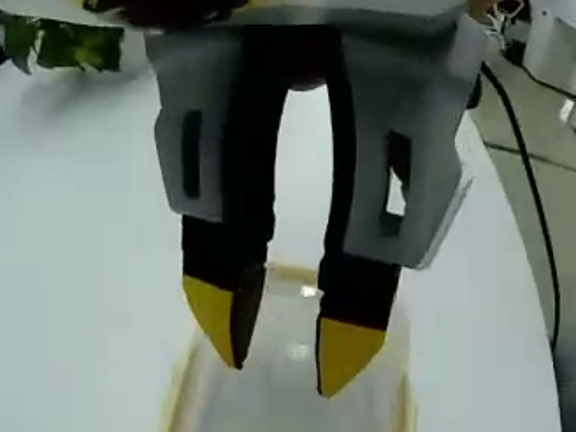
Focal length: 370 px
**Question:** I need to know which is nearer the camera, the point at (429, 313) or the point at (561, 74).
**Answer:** the point at (429, 313)

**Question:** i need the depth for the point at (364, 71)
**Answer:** 80 millimeters

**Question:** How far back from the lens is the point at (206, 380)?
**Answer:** 227 millimeters

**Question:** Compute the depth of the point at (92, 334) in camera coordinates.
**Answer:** 249 millimeters

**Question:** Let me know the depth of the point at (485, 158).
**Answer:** 409 millimeters

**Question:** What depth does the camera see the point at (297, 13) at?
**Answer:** 72 millimeters

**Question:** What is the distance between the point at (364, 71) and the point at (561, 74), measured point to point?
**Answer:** 3629 millimeters

